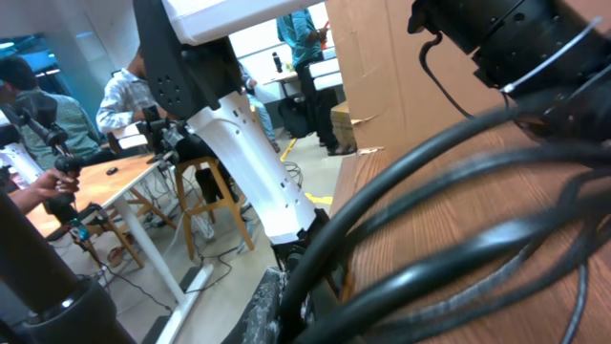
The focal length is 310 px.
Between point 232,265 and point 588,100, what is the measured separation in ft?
6.827

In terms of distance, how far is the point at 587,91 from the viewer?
167 millimetres

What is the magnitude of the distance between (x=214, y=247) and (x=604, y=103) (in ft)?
7.655

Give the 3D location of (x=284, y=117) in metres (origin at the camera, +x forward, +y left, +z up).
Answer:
(3.961, 0.240, 0.681)

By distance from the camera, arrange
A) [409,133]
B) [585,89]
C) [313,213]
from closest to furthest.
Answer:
[585,89], [313,213], [409,133]

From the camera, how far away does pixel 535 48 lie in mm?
182

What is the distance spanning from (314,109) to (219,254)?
2050mm

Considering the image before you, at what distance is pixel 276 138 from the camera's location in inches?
167.74

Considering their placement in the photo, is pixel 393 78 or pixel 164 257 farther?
pixel 164 257

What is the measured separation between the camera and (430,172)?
761mm

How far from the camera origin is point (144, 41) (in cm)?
31.4

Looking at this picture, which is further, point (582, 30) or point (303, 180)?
point (303, 180)

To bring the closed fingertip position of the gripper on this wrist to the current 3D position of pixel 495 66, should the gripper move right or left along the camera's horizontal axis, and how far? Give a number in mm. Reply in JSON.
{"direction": "right", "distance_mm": 126}

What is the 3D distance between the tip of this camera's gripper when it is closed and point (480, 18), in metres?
0.196

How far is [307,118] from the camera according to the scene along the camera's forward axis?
3.827m

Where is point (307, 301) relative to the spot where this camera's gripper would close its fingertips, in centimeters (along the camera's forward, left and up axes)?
(-2.2, -0.1, 0.4)

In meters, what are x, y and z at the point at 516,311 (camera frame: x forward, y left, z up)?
(0.399, -0.277, -0.184)

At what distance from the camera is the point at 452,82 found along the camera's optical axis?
83.2 cm

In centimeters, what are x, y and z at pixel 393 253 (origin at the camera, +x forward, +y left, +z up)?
(55.5, -16.3, -14.9)

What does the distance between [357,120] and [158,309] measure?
1671 mm

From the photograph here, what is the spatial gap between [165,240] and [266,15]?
103.28 inches

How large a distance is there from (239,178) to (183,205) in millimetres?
1956

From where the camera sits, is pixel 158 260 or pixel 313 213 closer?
pixel 313 213

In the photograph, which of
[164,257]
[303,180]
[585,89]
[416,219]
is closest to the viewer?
[585,89]

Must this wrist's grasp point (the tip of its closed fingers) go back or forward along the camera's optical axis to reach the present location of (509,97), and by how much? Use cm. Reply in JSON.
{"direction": "forward", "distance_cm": 11.0}

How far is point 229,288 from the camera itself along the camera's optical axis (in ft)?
6.064

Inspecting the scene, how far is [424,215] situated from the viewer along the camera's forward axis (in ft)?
2.045
